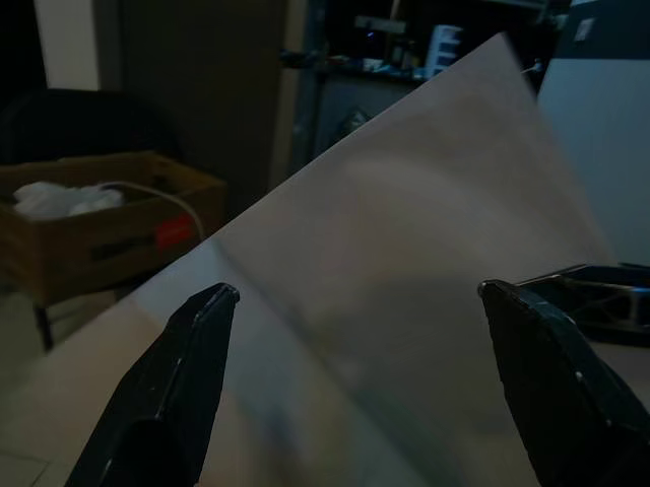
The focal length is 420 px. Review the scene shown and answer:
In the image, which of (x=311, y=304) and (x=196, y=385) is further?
(x=311, y=304)

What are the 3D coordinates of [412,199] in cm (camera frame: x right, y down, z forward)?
(3.1, -1.4, 15.6)

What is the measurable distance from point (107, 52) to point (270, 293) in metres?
1.177

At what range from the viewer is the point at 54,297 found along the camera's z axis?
86.3cm

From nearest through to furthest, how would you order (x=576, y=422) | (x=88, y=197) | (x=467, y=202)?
(x=576, y=422), (x=467, y=202), (x=88, y=197)

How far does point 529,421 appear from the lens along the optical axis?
8.3 centimetres

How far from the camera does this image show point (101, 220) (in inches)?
33.93

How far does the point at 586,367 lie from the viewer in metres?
0.071

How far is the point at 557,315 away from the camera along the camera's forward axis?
83mm

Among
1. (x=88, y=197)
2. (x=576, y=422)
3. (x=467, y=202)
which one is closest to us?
(x=576, y=422)

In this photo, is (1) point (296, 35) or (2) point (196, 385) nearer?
(2) point (196, 385)

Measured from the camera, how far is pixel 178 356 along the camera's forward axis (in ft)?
0.247

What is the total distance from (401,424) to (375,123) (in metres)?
0.120

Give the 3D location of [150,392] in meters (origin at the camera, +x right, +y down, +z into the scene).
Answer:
(-0.030, 0.026, 0.069)

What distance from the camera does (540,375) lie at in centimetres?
7.9

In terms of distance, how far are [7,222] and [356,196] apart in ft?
3.121

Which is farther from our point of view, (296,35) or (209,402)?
(296,35)

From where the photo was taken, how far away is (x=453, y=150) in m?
0.154

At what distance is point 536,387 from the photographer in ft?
0.265

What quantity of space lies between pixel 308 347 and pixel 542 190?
109 millimetres

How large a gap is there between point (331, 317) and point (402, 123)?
8.2 centimetres

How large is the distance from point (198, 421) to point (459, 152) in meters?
0.124

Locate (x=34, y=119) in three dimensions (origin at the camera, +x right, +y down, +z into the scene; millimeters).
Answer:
(-700, -276, 969)
